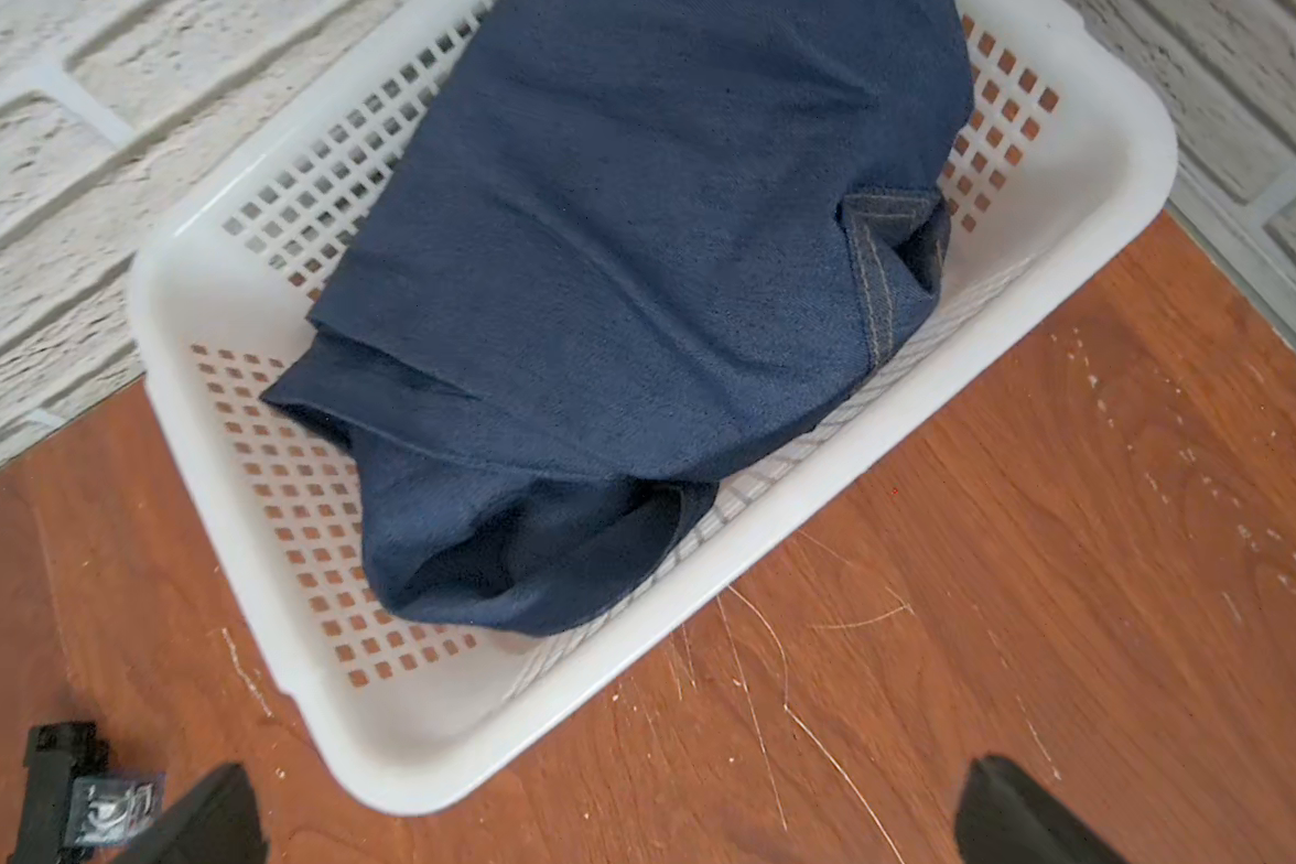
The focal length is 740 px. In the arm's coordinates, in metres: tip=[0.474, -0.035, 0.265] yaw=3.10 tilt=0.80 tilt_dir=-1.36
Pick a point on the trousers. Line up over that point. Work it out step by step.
Trousers: at (625, 250)
Going straight down, the gripper lands at: (747, 676)
Error right in the image ≈ -0.030 m
Error up in the image ≈ 0.151 m
Image right, in the arm's axes = (cos(yaw), sin(yaw)) = (cos(3.10), sin(3.10)) = (-0.999, 0.042)
Image up, in the arm's axes = (-sin(yaw), cos(yaw)) = (-0.042, -0.999)
Move = error right · image right + error up · image up = -0.030 · (-0.999, 0.042) + 0.151 · (-0.042, -0.999) = (0.024, -0.152) m
Goal = tip + move = (0.474, -0.035) + (0.024, -0.152) = (0.498, -0.187) m
Distance to move = √(0.024² + (-0.152)²) = 0.154 m
Lined up already (within 0.02 m)? 0.154 ≥ 0.02, so no
